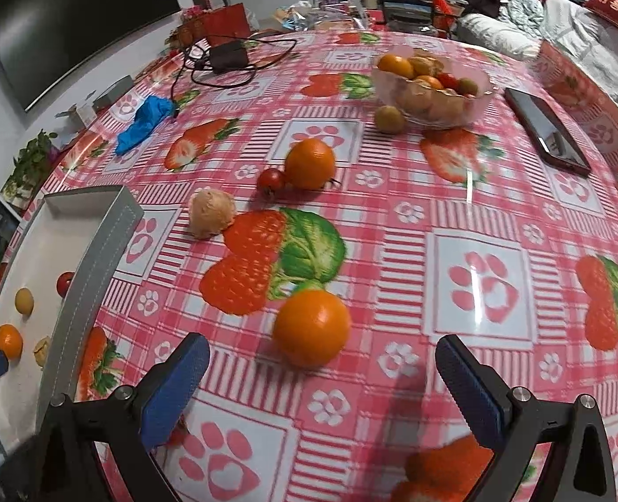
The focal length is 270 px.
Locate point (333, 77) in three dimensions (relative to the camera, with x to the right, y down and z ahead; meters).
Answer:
(0.029, -0.220, 0.294)

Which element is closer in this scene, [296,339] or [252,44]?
[296,339]

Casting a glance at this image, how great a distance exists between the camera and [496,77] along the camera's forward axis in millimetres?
285

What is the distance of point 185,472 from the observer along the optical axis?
0.099m

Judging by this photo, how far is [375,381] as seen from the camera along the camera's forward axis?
0.116 meters

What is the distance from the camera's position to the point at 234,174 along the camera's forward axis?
21.1 cm

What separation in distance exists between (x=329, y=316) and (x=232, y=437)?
82 mm

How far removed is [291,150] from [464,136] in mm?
161

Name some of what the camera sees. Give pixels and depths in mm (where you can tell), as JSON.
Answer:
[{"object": "blue glove", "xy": [144, 125], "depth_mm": 295}, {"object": "phone", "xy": [548, 136]}, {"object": "walnut", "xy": [211, 219], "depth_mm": 168}, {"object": "small tomato", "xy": [271, 178], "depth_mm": 175}, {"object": "loose orange", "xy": [312, 327], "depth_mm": 107}, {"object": "yellow fruit", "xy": [389, 118], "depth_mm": 199}]

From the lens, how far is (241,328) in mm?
141

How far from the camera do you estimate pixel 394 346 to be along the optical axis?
0.407 ft

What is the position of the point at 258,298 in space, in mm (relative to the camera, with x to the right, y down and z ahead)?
(-29, 27, 149)

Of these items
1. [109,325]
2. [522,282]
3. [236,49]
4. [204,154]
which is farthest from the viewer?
[236,49]

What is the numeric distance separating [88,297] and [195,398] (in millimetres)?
115

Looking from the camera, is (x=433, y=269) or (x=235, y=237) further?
(x=235, y=237)

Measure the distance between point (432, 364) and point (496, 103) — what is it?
1.040 ft

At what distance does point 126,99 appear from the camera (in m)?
0.347

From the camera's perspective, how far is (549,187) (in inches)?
6.41
